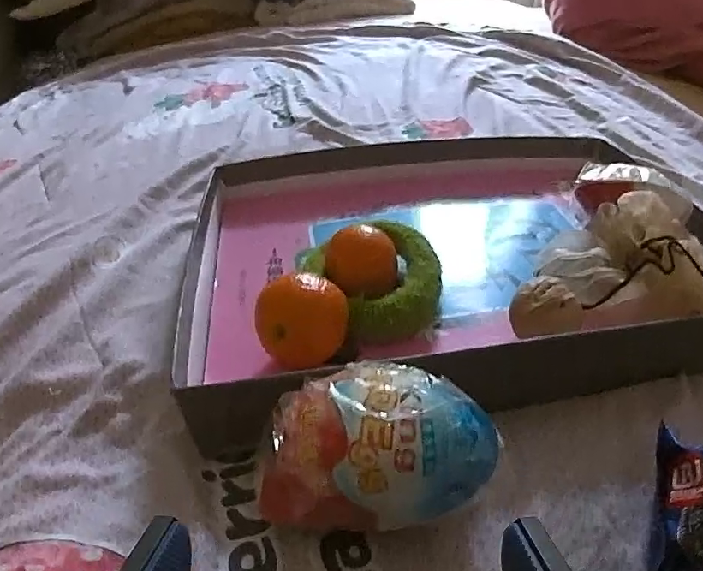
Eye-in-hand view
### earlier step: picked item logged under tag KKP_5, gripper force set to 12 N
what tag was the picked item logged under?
KKP_5

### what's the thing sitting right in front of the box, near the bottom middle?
it's an egg-shaped package in shiny clear wrap, red on one side and blue on the other.

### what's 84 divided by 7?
12

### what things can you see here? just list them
two orange fruits, a fuzzy green ring, a shallow box, a wrapped egg-shaped package, a printed bedsheet

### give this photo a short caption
fruit and wrapped items on a bed

### How far does the camera sit from the point @ <379, 455>, in cm?
14.3

